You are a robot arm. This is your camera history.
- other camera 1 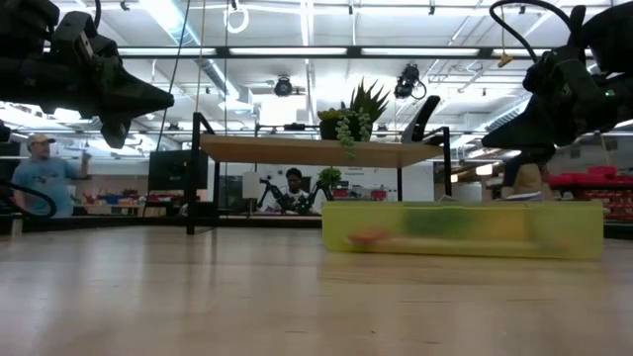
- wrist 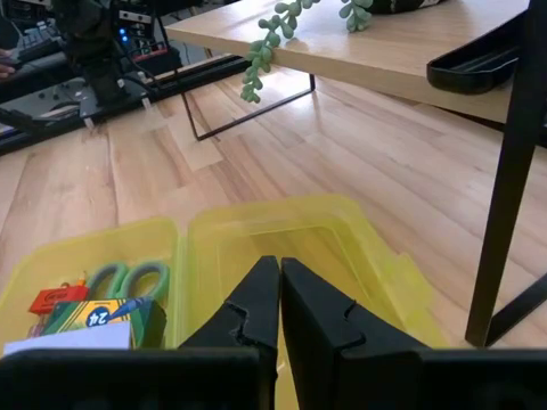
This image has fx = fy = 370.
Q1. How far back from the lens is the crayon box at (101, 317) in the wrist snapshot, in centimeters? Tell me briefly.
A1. Close to 23.1 cm.

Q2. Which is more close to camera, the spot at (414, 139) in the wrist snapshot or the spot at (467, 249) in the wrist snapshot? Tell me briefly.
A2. The spot at (467, 249) in the wrist snapshot sits closer.

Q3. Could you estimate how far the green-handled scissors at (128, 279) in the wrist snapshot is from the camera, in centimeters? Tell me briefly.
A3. Roughly 29.6 cm from the viewpoint.

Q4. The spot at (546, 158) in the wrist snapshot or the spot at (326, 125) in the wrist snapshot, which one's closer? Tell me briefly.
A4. Looks like the spot at (546, 158) in the wrist snapshot.

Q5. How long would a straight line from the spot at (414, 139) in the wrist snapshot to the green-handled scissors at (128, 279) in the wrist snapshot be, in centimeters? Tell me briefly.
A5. approx 32.8 cm

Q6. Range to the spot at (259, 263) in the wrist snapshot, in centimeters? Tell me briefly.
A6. I'd estimate 10.0 cm.

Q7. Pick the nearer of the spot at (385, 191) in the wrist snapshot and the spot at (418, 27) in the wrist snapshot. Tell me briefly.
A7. The spot at (418, 27) in the wrist snapshot is closest.

